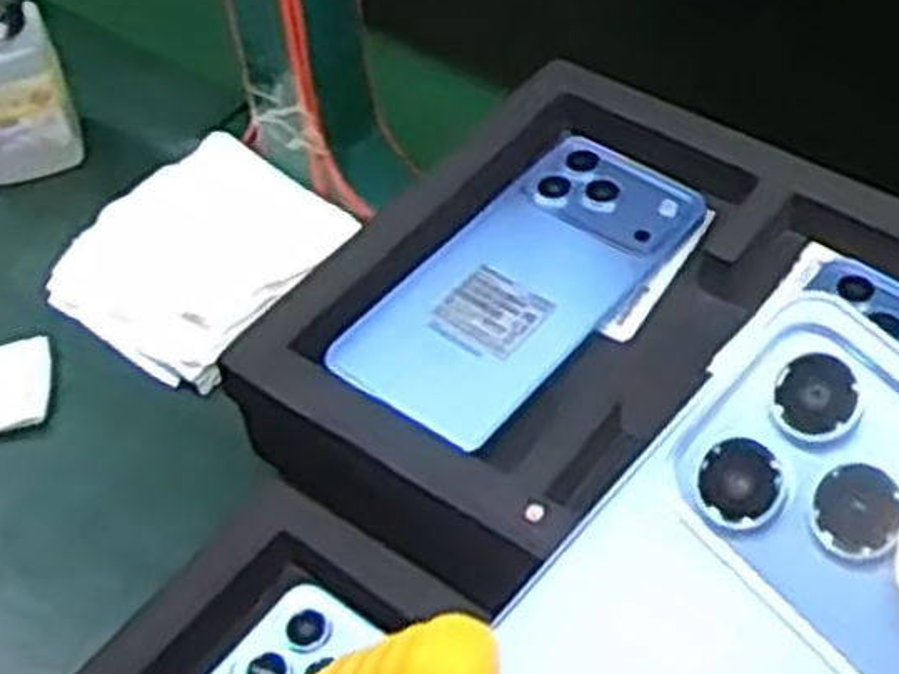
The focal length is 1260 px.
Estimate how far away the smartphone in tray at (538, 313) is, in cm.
51.4
